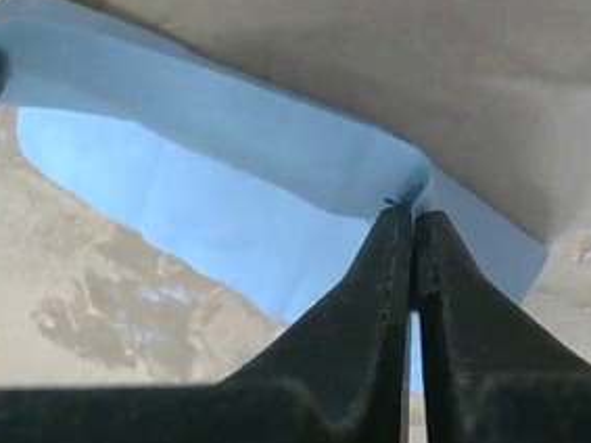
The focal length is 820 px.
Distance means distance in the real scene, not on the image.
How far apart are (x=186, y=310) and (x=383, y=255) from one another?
0.143 metres

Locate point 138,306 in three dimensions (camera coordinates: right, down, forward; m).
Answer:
(-0.047, 0.025, 0.263)

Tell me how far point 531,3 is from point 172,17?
87 mm

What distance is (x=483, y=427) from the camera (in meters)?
0.039

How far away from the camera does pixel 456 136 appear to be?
0.601 ft

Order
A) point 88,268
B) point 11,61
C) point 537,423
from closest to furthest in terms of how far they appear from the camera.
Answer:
point 537,423, point 11,61, point 88,268

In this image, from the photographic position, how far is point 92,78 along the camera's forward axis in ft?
0.540

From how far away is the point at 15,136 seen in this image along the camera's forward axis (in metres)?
0.245

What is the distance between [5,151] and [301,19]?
0.360ft

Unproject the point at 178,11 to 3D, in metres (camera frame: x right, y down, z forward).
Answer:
(-0.028, -0.050, 0.197)

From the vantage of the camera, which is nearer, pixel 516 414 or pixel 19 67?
pixel 516 414

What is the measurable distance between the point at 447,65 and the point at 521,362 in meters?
0.107

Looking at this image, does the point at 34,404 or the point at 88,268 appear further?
the point at 88,268

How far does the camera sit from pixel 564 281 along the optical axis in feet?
0.629

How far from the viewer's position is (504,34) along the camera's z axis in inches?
6.48

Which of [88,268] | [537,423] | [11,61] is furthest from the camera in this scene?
[88,268]

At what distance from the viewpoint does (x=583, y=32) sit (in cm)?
15.7

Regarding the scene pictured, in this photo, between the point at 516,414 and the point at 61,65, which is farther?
the point at 61,65

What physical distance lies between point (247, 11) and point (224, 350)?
0.364ft

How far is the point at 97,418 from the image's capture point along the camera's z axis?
1.66 inches

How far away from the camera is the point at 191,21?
0.197 meters

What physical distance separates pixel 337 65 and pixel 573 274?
0.074 m

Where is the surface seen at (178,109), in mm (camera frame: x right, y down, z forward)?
(-23, -23, 172)
